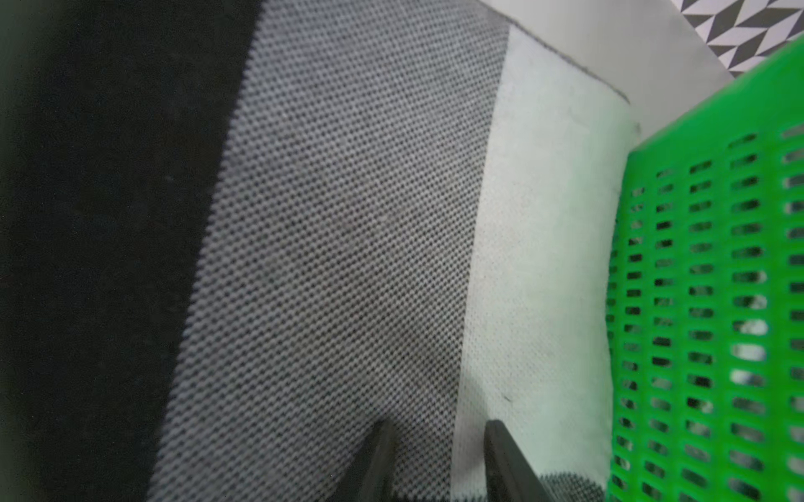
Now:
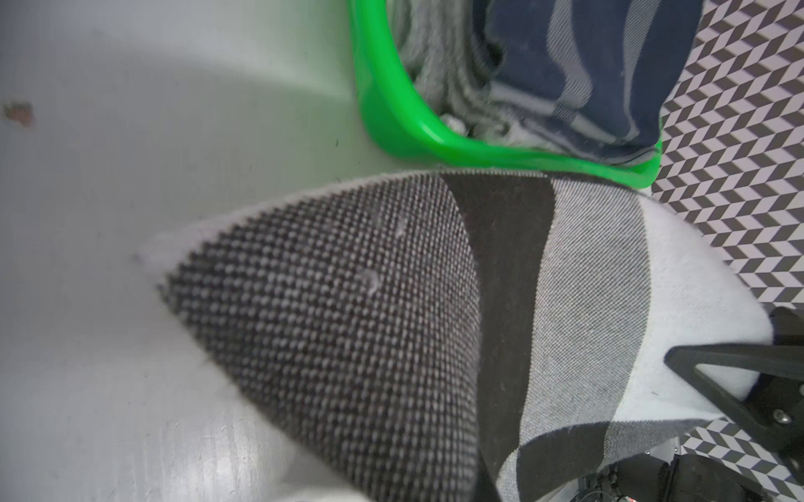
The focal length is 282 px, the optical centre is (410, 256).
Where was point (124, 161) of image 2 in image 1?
out of view
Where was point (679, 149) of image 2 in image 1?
out of view
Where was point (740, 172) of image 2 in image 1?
out of view
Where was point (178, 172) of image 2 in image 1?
out of view
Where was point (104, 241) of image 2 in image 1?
out of view
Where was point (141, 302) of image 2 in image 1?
out of view
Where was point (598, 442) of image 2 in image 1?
moved
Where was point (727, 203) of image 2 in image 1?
out of view
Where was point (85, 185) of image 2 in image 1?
out of view
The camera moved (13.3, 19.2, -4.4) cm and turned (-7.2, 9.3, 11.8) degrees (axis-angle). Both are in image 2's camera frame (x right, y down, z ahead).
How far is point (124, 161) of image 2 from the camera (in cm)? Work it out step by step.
Match in image 1: out of view, so can't triangulate
Estimated depth ≈ 14.9 cm
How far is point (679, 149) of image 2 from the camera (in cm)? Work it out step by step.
Match in image 1: out of view, so can't triangulate
Estimated depth ≈ 53.8 cm
